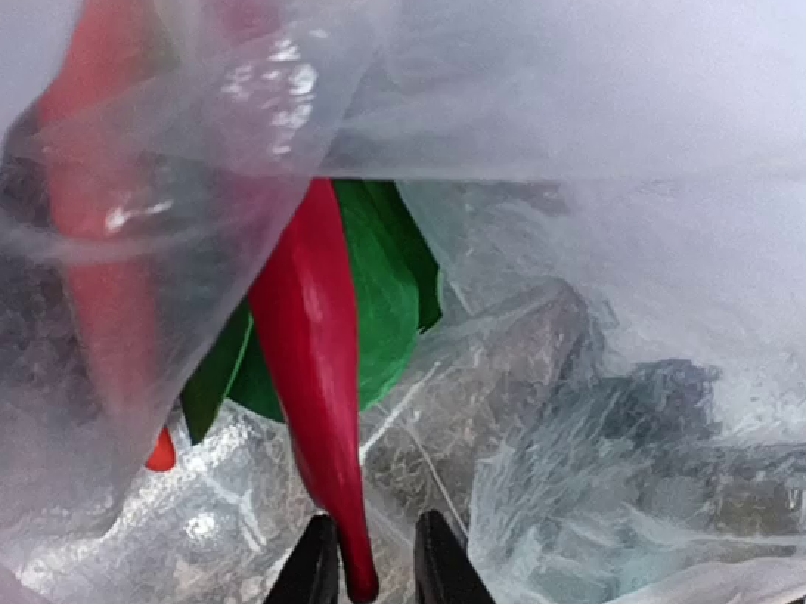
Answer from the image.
In this picture, how far from the camera is the long red toy pepper at <304, 288> in cm?
=> About 8.2 cm.
need to line up on the long red toy pepper at <304, 288>, how much each way
Give it in cm.
=> Left: 1.2 cm, up: 5.0 cm.
